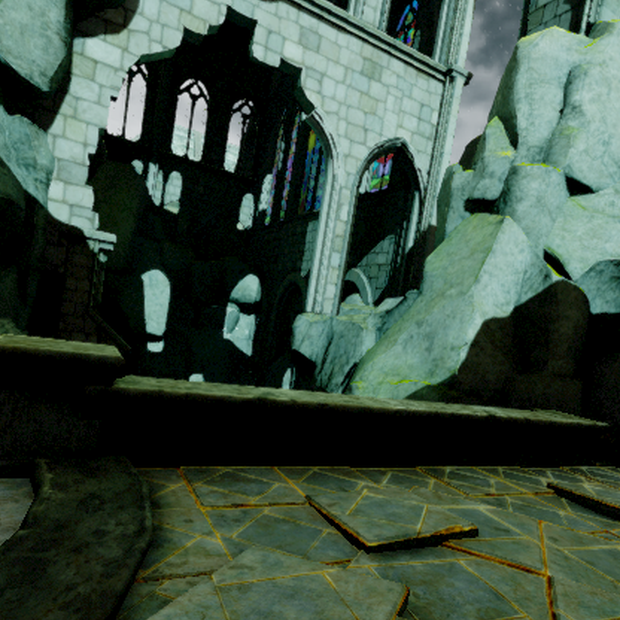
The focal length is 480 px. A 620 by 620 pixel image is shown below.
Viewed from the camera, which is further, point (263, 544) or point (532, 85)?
point (532, 85)

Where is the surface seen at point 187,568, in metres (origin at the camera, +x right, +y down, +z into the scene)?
(-0.70, 1.49, 2.62)

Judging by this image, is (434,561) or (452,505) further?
(452,505)

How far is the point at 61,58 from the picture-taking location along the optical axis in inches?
386

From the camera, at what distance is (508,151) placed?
923cm

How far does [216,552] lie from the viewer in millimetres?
2854

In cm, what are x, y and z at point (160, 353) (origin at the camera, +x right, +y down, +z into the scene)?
(-727, 230, 2379)

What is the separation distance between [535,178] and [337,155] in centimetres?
559

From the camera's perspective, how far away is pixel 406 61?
13.6 meters

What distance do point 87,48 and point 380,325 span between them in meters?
8.05

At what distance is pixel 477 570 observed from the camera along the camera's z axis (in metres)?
3.04

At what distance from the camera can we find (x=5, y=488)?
3.50m

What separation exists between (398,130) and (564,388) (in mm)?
8644

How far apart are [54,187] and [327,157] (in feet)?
20.8

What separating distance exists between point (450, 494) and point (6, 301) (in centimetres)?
891

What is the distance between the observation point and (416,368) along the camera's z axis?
847cm

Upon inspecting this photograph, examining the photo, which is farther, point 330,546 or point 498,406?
point 498,406

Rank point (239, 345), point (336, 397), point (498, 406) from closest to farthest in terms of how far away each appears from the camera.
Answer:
point (336, 397), point (498, 406), point (239, 345)

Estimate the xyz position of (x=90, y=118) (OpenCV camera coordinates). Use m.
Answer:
(-4.39, -3.76, 10.46)

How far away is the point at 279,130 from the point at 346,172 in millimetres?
16395

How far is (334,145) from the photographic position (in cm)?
1278

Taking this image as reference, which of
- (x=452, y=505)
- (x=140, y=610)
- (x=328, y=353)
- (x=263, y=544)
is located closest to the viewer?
(x=140, y=610)

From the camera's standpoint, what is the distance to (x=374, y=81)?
1322cm
